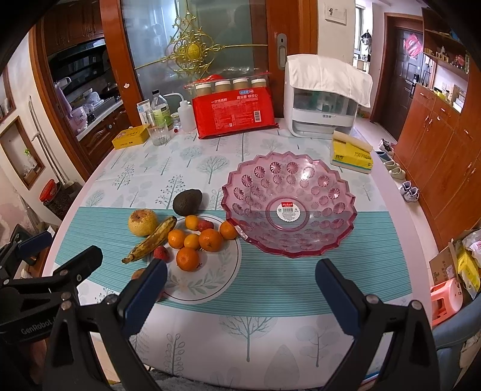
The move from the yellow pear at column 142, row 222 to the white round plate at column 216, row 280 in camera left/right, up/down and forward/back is 16 cm right, 10 cm down and 3 cm back.
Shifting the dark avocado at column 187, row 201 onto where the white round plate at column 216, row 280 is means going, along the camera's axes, 7 cm right, 15 cm down and 6 cm back.
